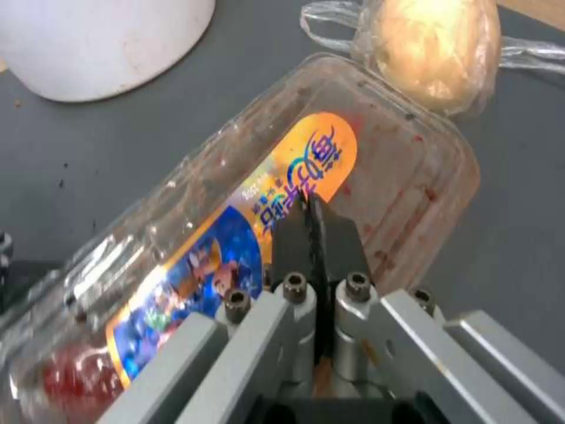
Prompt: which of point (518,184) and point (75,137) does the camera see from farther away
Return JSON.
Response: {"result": "point (75,137)"}

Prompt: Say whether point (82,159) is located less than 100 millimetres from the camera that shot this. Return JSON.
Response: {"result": false}

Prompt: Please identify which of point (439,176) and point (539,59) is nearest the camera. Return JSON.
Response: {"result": "point (439,176)"}

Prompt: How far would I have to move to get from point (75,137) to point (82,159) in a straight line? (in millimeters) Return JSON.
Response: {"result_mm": 23}

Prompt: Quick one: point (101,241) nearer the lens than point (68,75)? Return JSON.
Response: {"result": true}

